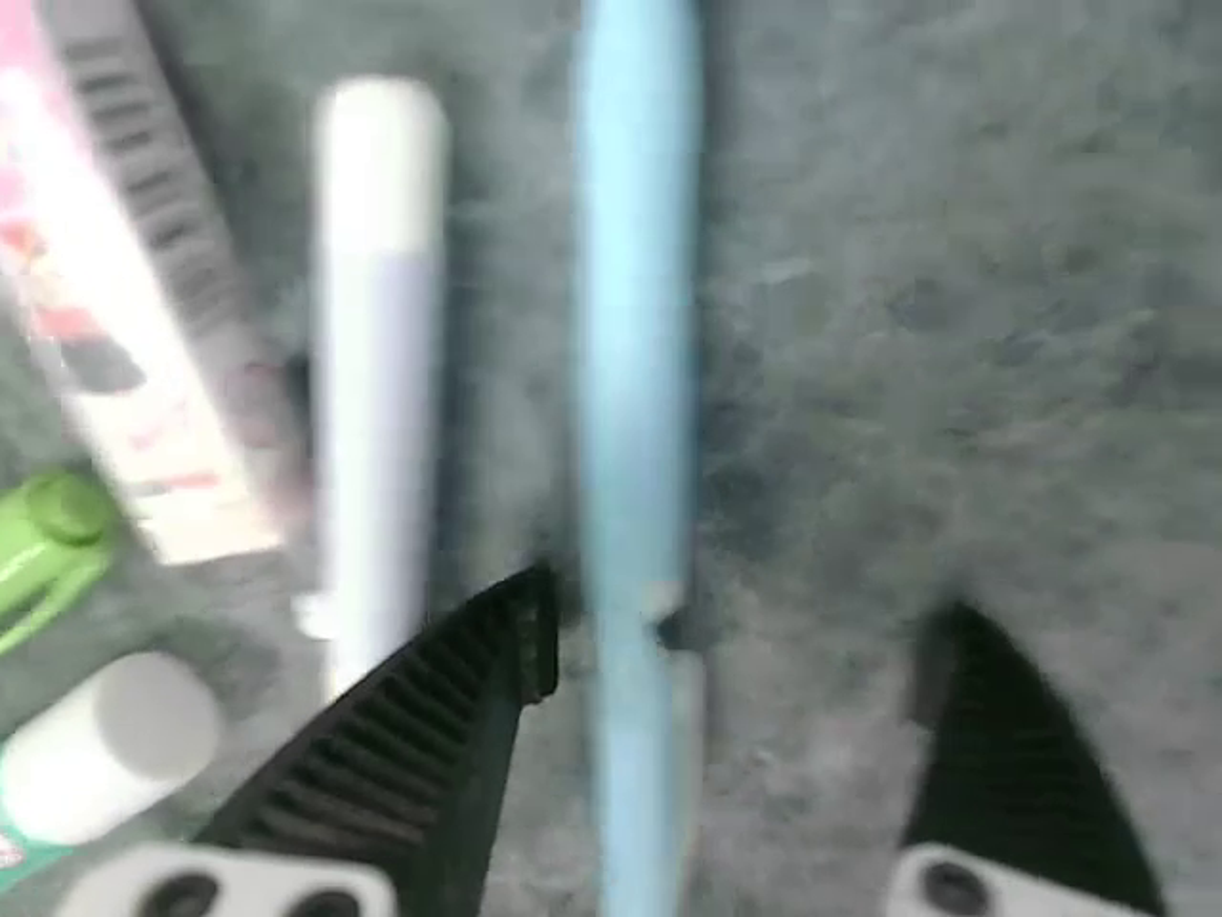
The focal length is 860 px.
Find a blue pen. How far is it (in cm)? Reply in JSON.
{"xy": [631, 383], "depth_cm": 9.7}
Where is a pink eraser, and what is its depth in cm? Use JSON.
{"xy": [115, 363], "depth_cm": 9.2}
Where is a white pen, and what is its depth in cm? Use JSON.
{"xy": [377, 344], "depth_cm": 9.9}
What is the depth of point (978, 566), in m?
0.109
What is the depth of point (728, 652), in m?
0.118
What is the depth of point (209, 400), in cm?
9.5
